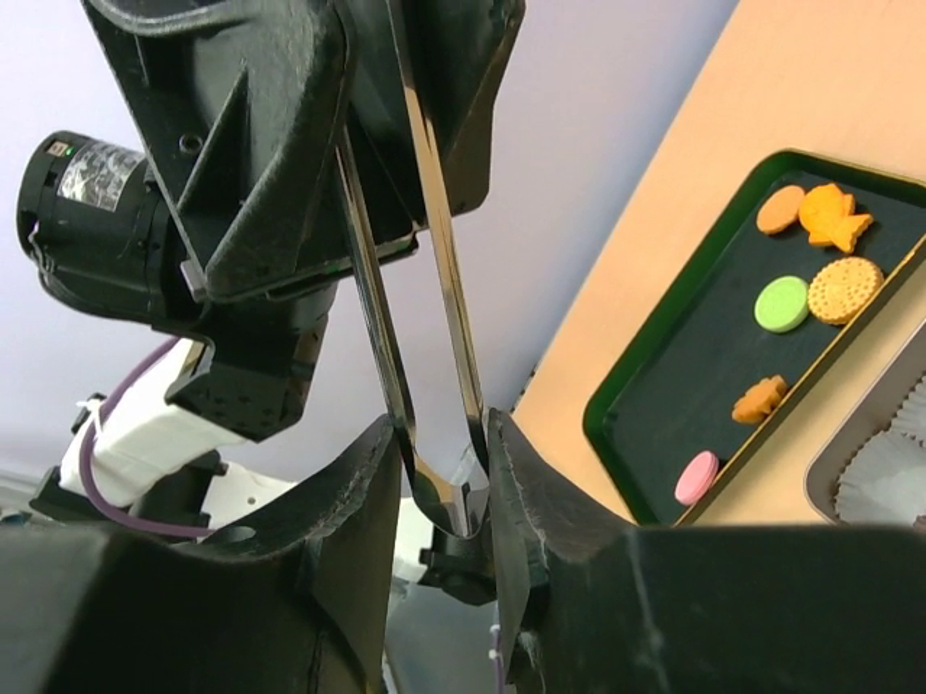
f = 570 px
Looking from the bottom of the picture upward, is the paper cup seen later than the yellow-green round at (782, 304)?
no
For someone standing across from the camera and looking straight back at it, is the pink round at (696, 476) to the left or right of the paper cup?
right
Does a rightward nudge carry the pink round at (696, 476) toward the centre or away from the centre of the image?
away from the centre
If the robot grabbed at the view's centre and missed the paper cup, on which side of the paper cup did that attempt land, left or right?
left
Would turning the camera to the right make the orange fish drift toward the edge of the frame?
no
